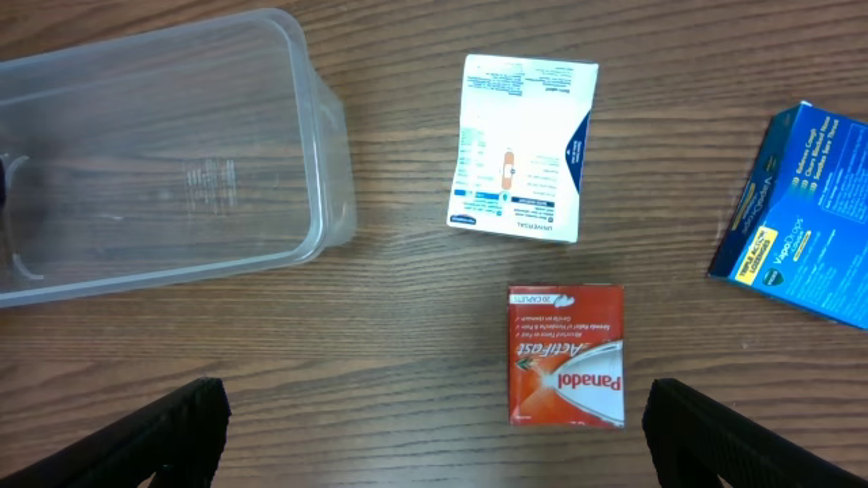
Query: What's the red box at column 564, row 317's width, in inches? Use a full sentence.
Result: The physical width of the red box at column 564, row 317 comes out to 2.7 in.
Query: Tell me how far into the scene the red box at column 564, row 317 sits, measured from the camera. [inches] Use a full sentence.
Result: The red box at column 564, row 317 has a depth from the camera of 10.7 in.
